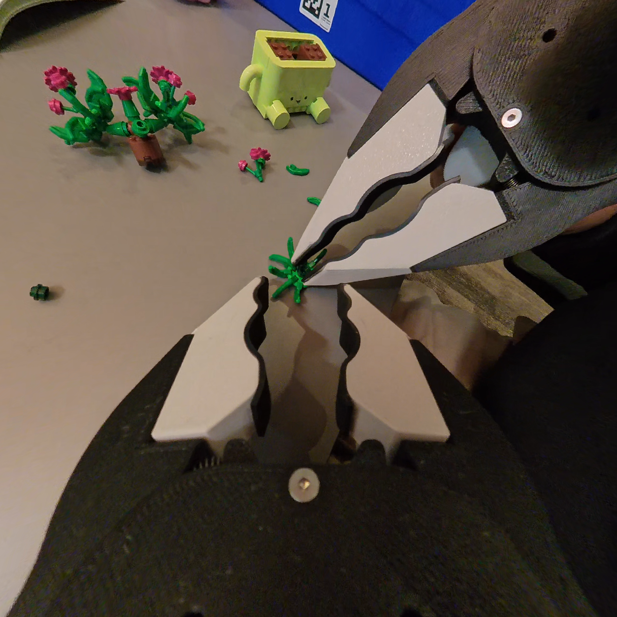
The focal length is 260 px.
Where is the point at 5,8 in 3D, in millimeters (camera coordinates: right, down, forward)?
(-190, -188, 162)

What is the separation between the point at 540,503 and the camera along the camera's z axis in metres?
0.131

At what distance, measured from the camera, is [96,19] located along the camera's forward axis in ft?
0.681

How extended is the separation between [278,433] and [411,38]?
386 mm

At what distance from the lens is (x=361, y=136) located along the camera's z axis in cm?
11.9

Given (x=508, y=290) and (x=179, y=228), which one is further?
(x=508, y=290)

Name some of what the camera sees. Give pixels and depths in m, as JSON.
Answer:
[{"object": "grey table", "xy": [140, 233], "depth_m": 0.150}]

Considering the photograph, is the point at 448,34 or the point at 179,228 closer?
the point at 448,34

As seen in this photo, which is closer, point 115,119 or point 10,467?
point 10,467

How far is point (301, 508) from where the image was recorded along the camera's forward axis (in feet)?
0.155

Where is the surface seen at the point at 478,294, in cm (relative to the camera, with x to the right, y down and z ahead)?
(83.1, -6.7, 126.4)

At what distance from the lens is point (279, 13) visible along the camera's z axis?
11.85 inches

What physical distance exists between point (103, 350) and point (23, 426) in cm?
3.7

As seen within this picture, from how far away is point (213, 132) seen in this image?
0.200 meters

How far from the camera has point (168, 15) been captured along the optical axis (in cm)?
24.0

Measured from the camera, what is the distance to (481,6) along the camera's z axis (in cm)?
9.3

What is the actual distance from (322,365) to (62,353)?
0.414 feet

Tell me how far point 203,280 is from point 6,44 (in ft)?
0.693
